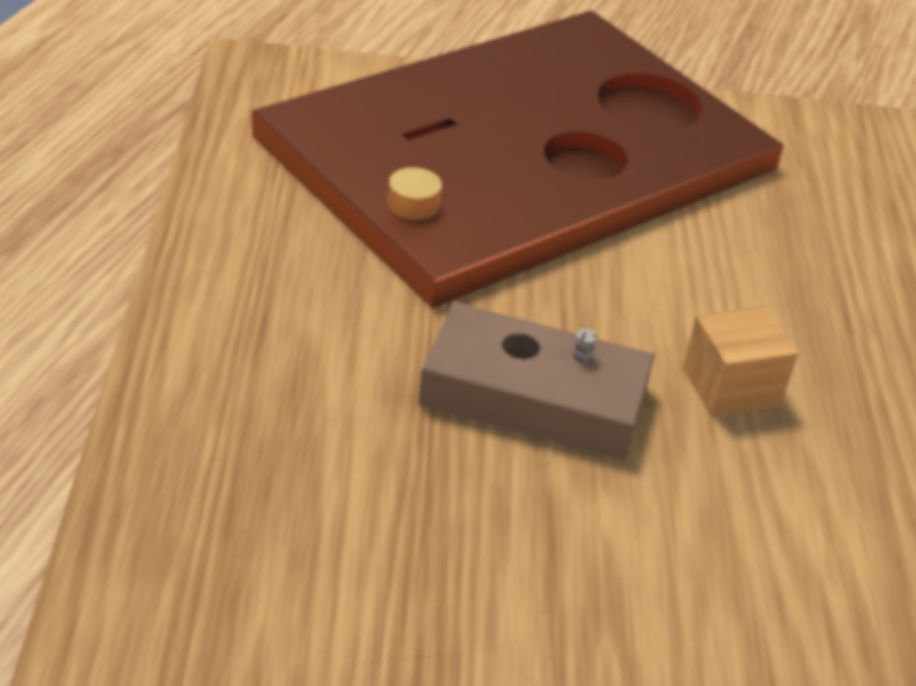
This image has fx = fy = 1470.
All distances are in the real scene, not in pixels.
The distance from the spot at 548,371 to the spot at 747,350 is 6 centimeters.
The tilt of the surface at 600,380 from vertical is 90 deg.
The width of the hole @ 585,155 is 3 centimeters.
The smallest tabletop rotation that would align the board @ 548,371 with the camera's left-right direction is 16 deg.
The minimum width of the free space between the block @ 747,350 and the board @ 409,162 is 6 centimeters.
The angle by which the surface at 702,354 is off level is 90 deg.
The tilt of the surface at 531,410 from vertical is 0 deg.
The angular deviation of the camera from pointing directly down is 49 deg.
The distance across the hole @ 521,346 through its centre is 1 centimeter.
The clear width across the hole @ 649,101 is 4 centimeters.
